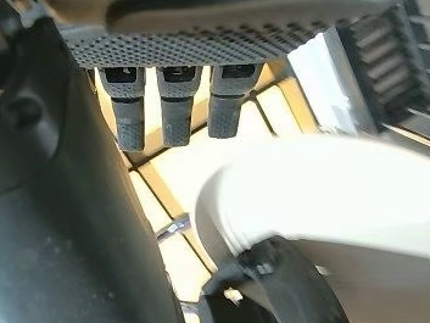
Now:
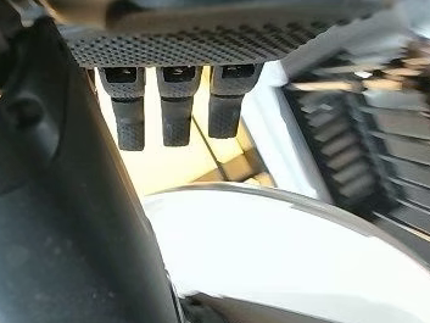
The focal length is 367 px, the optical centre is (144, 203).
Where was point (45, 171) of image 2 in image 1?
on the gripper
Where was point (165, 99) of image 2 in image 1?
on the gripper
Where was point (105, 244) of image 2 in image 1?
on the gripper
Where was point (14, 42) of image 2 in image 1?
on the gripper
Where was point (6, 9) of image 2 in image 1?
on the gripper
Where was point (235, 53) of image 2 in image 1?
on the gripper
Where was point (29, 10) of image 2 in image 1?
on the gripper
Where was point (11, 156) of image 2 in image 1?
on the gripper
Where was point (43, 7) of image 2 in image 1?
on the gripper
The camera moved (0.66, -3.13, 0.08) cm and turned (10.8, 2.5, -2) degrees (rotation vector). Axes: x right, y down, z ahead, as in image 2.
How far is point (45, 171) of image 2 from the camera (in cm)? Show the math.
In image 1: it moves with the camera, so can't triangulate
Depth ≈ 5.4 cm
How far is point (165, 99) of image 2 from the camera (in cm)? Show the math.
In image 1: it moves with the camera, so can't triangulate
Depth ≈ 16.0 cm
